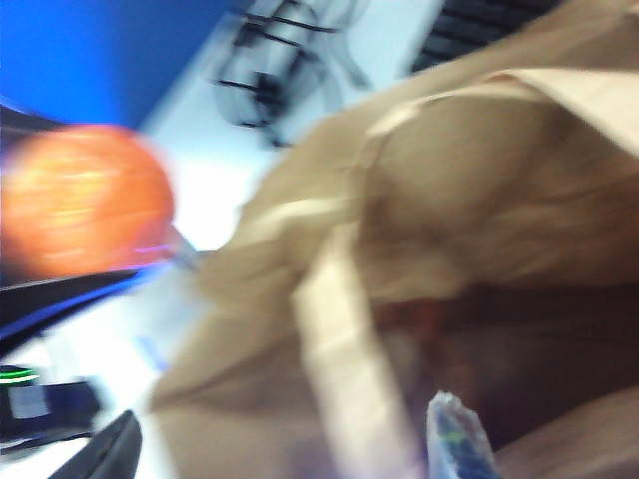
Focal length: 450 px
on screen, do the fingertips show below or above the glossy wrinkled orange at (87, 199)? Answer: below
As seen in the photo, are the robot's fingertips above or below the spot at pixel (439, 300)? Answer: below
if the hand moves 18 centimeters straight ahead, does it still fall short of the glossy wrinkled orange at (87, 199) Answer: no
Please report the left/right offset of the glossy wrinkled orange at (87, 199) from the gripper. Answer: left 8.8 centimeters
